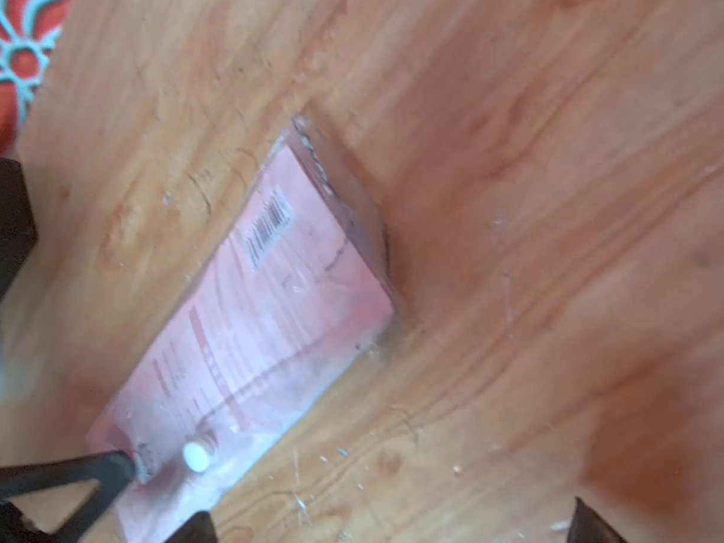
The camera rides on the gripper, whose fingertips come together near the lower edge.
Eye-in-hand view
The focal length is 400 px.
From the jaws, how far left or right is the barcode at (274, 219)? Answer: left 4.8cm
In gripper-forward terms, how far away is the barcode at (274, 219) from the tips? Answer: 8.8cm
